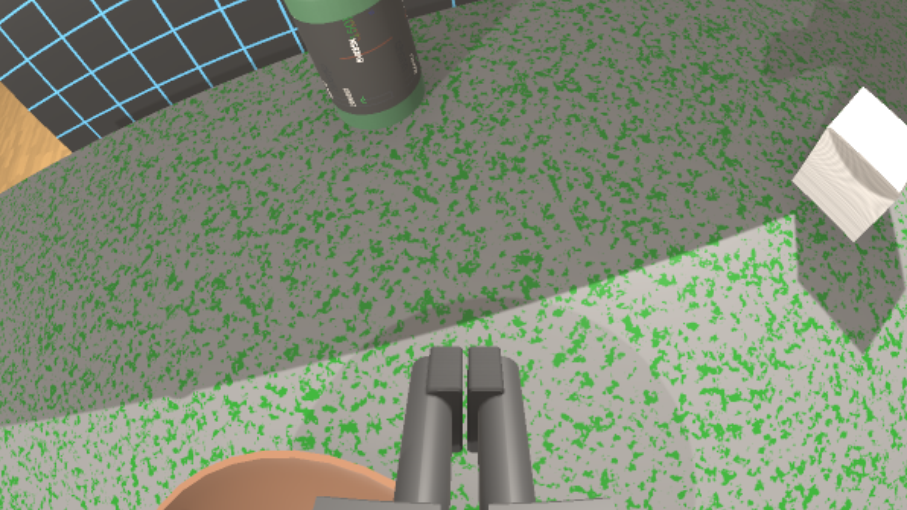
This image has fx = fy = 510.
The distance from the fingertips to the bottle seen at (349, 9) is 0.196 m.
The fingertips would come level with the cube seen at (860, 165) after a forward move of 0.114 m.
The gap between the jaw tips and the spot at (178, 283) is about 0.246 m.
